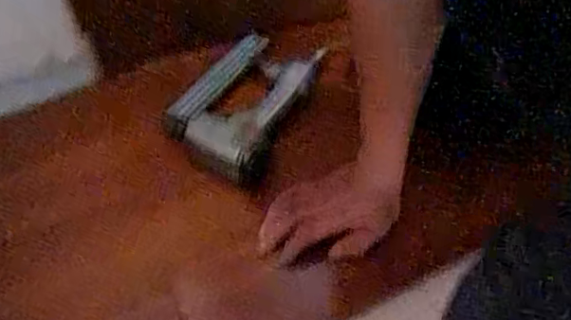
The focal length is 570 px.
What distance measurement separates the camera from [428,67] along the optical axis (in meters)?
0.700

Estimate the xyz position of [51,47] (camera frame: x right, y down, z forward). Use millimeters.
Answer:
(-306, -147, 745)

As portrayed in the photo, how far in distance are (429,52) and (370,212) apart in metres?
0.211

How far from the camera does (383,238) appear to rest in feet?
2.115

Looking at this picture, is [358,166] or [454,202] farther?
[358,166]

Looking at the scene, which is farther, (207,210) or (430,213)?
(207,210)

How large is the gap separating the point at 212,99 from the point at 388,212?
28.2 cm

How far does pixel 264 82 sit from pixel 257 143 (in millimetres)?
96

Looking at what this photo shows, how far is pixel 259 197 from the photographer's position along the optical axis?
719 mm

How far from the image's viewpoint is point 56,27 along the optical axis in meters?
0.751

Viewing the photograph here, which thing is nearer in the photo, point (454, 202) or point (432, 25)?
point (454, 202)

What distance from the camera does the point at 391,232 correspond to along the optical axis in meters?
0.646

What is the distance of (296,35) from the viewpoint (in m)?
0.803

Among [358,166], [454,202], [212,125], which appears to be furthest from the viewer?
[212,125]

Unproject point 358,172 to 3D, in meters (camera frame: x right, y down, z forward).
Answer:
(0.087, 0.015, 0.679)

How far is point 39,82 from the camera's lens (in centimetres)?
73.0

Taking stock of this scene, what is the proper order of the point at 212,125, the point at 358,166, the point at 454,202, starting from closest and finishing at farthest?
the point at 454,202 → the point at 358,166 → the point at 212,125

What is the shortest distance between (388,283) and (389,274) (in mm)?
10

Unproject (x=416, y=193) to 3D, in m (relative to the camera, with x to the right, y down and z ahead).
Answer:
(0.149, 0.038, 0.646)

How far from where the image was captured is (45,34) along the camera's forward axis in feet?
2.432

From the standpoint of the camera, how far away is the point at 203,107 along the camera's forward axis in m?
0.757

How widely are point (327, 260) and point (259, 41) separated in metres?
0.339

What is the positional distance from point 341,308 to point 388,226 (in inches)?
4.18
